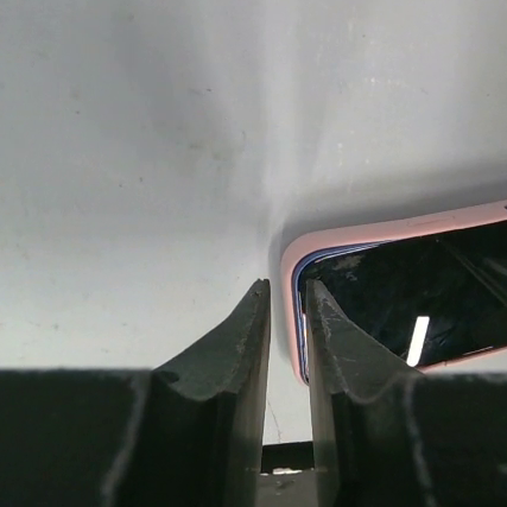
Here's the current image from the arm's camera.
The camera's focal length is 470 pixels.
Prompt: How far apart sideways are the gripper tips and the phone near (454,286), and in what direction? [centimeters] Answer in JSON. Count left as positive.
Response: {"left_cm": -6.6}

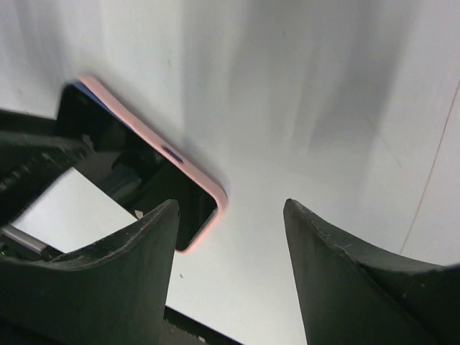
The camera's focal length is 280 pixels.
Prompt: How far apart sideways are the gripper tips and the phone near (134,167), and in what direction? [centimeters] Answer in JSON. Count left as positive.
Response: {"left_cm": 7.3}

